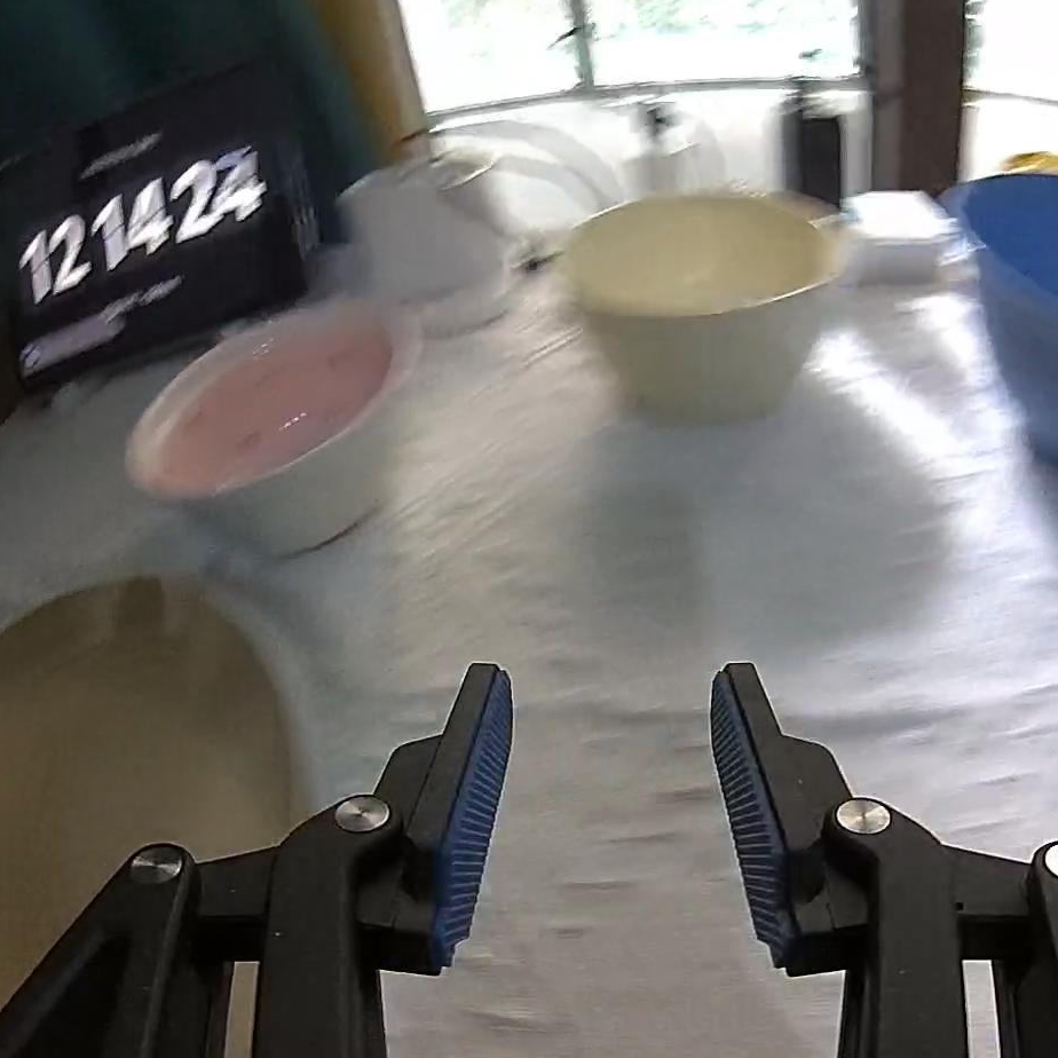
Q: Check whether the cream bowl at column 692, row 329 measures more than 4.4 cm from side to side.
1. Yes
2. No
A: 1
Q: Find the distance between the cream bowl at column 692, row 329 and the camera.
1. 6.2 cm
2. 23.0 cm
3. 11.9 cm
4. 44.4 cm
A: 2
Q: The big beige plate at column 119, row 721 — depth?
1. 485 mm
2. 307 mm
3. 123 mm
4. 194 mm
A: 4
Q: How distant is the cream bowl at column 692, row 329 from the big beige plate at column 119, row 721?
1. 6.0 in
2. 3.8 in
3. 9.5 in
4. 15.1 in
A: 3
